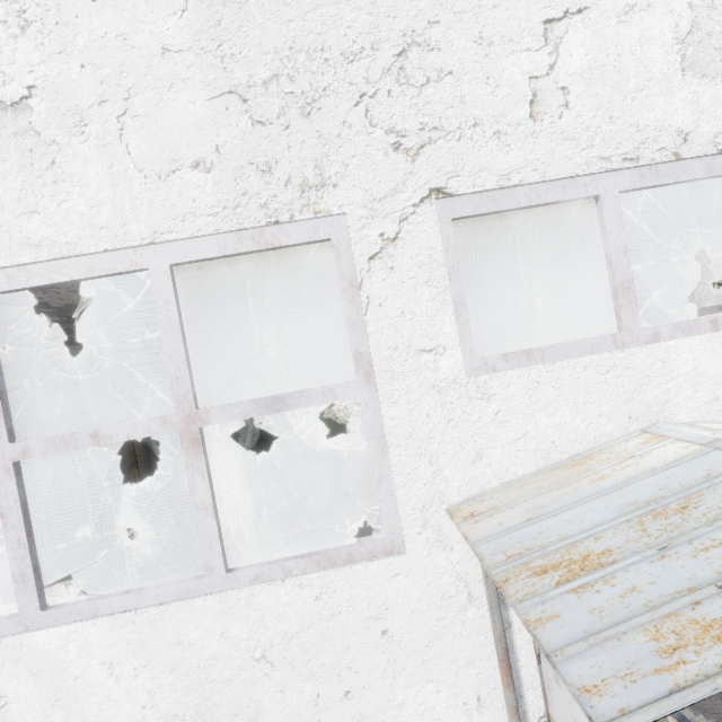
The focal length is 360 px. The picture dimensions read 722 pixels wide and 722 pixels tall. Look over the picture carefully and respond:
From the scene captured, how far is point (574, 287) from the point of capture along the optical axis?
798cm

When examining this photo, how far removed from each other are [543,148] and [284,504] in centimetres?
1106

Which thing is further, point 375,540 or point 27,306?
point 27,306

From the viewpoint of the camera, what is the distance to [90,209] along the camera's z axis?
2.50m

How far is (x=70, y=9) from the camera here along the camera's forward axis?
249 cm

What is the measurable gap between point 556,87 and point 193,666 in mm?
4918

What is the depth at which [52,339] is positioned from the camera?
14.0 m

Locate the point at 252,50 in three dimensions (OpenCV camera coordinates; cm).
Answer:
(-77, -220, 255)

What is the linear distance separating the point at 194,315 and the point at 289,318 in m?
6.28

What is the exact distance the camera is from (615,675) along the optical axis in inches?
45.2

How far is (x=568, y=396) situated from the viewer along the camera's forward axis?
2.67 metres

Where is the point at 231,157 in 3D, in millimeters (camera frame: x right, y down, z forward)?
(-911, -1437, 2547)

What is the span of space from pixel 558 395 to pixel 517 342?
20072 millimetres

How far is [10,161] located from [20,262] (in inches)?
27.2

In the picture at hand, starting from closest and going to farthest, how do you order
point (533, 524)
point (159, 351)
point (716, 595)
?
point (716, 595), point (533, 524), point (159, 351)

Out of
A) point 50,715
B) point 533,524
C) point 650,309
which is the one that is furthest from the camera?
point 650,309

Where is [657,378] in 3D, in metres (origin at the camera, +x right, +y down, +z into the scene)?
(2.22, 0.13, 2.70)

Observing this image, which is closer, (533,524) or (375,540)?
(533,524)

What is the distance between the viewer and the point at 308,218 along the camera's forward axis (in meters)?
2.58

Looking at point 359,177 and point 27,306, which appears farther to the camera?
point 27,306

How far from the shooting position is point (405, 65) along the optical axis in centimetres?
261

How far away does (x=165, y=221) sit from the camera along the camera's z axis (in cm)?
252

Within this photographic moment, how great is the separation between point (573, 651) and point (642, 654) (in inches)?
8.0
